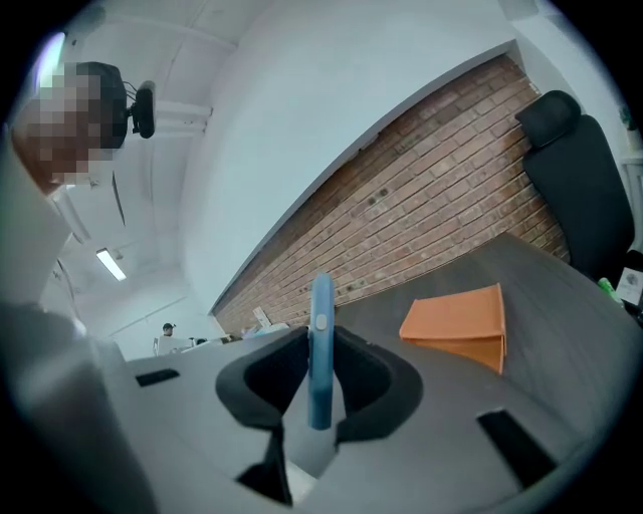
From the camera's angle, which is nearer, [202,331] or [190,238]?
[190,238]

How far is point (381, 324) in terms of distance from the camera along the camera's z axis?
53.5 cm

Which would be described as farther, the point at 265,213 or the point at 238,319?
the point at 238,319

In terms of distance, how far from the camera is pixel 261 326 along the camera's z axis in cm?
173.7

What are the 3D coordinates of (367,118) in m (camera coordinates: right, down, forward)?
(0.177, -0.524, 0.452)

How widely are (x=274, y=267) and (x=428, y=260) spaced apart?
1.072m

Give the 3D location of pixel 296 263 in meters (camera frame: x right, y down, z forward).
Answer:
(-0.174, 0.062, 1.071)

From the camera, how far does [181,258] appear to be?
2.899 metres

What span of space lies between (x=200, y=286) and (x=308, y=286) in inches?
105.63

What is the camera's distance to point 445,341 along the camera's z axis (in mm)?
269

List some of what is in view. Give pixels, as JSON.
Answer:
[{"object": "orange box", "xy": [457, 322]}, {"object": "black chair", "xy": [577, 191]}]

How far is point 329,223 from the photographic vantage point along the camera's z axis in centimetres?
83.7

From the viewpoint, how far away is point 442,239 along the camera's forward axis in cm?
56.3

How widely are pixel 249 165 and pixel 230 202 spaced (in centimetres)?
37.0

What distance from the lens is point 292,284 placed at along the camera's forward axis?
117.2cm

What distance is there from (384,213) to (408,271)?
31.2cm

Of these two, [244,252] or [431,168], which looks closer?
[431,168]

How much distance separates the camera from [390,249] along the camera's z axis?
707 millimetres
